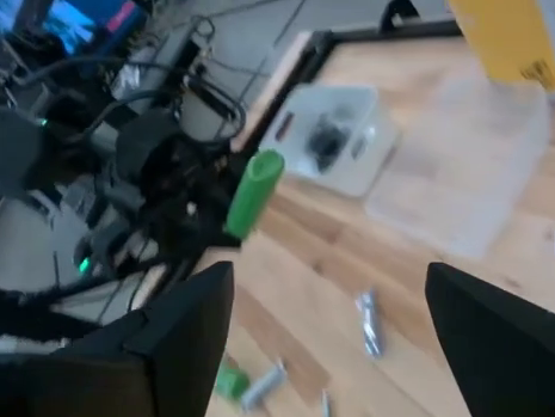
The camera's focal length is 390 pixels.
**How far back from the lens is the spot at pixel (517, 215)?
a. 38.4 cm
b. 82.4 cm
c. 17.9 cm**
a

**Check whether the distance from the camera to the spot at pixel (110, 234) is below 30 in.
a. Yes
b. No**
a

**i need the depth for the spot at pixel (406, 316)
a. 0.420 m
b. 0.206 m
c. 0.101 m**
a

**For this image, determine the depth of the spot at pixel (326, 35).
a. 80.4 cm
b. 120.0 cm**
a

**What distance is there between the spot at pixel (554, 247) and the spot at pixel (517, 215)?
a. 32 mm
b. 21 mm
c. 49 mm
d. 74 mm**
c

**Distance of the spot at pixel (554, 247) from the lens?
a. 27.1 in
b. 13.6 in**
b

